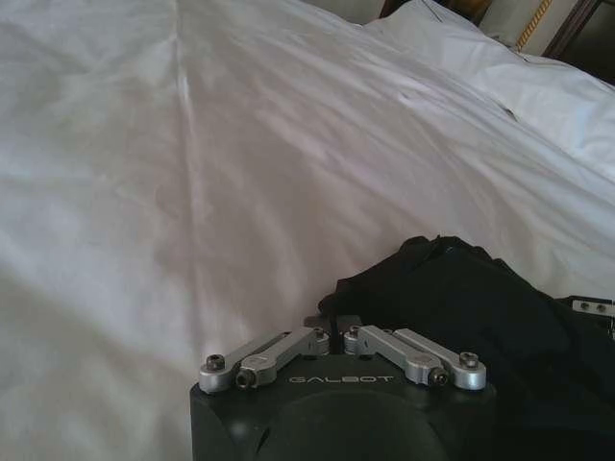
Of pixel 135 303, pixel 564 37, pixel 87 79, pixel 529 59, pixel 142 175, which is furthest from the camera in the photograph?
pixel 564 37

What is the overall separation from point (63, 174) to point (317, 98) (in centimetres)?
34.4

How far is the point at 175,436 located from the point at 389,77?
0.706 m

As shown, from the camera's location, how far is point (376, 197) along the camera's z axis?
348 mm

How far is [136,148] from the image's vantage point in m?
0.265

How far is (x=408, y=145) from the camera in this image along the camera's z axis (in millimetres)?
472

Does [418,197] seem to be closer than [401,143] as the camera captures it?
Yes

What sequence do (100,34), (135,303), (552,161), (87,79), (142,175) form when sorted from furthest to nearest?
(552,161) > (100,34) > (87,79) > (142,175) > (135,303)

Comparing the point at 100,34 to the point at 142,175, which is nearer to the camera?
the point at 142,175

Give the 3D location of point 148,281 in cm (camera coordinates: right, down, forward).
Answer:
(-8.2, 2.4, 19.3)

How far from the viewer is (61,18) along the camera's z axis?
43.7 cm

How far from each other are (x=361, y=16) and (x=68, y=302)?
138.66 inches

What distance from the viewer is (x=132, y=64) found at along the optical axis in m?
0.391

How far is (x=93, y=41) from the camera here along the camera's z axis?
0.411 metres

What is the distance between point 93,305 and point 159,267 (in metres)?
0.036

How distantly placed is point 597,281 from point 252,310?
0.383m

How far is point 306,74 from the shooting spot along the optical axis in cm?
56.7

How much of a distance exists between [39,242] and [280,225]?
5.33 inches

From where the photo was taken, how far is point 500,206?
1.447 feet

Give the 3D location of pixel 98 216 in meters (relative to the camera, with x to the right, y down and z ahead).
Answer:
(-0.119, -0.011, 0.213)

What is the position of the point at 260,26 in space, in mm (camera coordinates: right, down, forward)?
(-89, -385, 691)

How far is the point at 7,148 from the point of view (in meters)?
0.232
